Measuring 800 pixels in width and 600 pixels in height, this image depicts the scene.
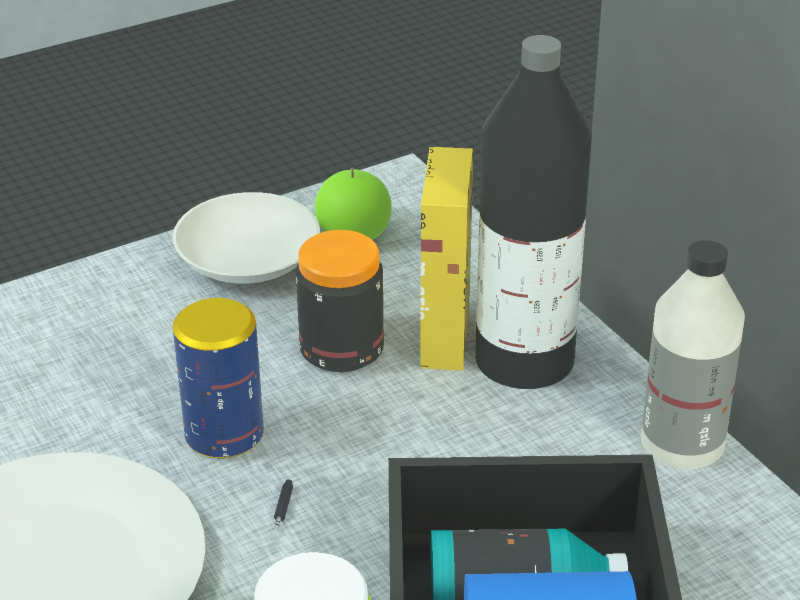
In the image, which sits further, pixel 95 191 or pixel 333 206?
pixel 95 191

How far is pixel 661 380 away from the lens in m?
1.30

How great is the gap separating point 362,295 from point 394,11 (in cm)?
226.5

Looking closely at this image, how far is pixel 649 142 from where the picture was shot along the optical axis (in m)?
1.77

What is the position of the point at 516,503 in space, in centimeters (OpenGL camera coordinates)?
(8.9, -15.6, -125.5)

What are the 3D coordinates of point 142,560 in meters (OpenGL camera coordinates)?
(-0.197, -0.199, -1.250)

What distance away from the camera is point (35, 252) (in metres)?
2.84

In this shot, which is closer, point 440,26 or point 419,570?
point 419,570

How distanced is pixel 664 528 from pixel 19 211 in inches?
78.78

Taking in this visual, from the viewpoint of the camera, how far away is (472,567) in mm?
1160

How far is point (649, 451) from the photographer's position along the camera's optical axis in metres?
1.35

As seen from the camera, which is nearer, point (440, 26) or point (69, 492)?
point (69, 492)

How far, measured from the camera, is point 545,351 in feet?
4.57

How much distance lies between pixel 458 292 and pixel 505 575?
363mm

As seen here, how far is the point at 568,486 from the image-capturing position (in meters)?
1.25

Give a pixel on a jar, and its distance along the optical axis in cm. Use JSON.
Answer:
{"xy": [340, 301], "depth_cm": 138.1}

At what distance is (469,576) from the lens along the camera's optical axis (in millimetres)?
1074

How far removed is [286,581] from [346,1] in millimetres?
2643
